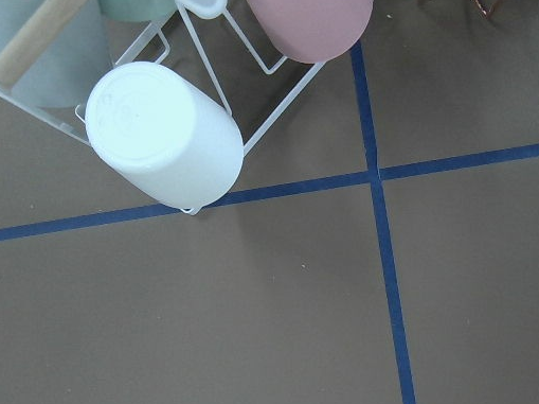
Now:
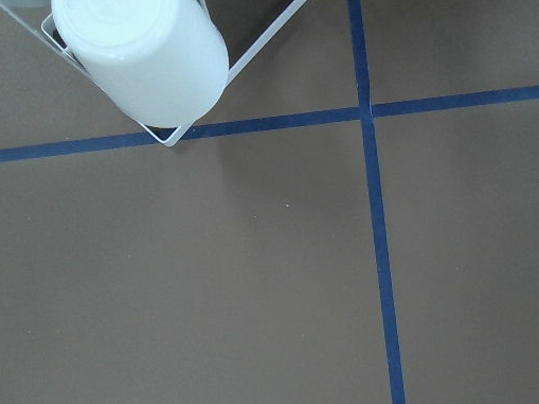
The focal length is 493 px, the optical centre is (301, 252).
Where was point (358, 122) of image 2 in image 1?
[367, 185]
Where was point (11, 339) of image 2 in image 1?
[51, 398]
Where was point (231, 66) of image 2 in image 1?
[246, 141]
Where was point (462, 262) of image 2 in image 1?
[473, 315]
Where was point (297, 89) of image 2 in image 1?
[309, 157]
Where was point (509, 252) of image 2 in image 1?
[519, 305]
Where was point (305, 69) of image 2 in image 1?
[316, 138]
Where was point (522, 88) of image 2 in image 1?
[524, 147]
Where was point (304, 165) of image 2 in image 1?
[318, 228]
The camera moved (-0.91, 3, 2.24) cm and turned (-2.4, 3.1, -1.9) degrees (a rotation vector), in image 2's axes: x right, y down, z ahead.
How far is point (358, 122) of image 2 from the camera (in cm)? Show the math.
Same point in image 1: (367, 185)
Lens distortion: small
Corrected for the turn = (367, 185) rotated by (2.4, -3.1, 1.9) degrees = (343, 166)
Parallax in y = 166 - 122 = 44 px
Pixels from centre = 166 - 252 = -86 px
Depth = (focal length × move down - pixels from centre × move ahead) / parallax = (493 × 3 - (-86) × 2.24) / 44 = (1479 - (-192.64)) / 44 = 1671.64 / 44 = 38.0 cm
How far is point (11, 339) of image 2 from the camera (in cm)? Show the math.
Same point in image 1: (51, 398)
Lens distortion: small
Corrected for the turn = (51, 398) rotated by (2.4, -3.1, 1.9) degrees = (15, 371)
Parallax in y = 371 - 339 = 32 px
Pixels from centre = 371 - 252 = 119 px
Depth = (focal length × move down - pixels from centre × move ahead) / parallax = (493 × 3 - 119 × 2.24) / 32 = (1479 - 266.56) / 32 = 1212.44 / 32 = 37.9 cm
